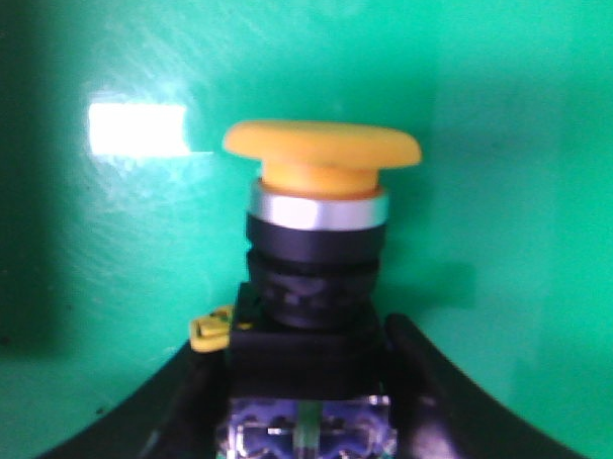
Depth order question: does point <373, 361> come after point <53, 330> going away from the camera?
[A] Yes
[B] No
B
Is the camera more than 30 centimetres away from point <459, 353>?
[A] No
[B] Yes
A
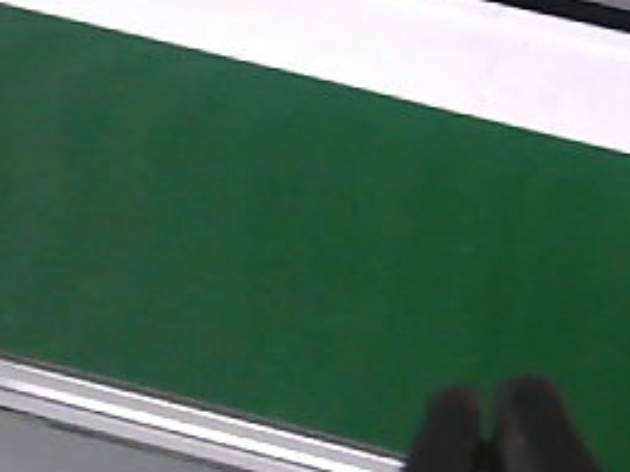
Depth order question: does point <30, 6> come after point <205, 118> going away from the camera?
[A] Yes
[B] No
A
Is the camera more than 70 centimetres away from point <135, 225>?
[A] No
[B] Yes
A
